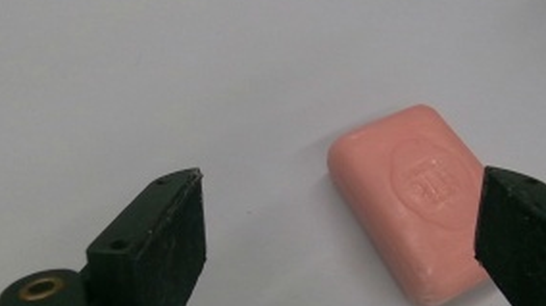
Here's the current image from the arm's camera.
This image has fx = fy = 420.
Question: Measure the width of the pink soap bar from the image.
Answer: 5.4 centimeters.

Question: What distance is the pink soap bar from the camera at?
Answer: 16.9 centimeters.

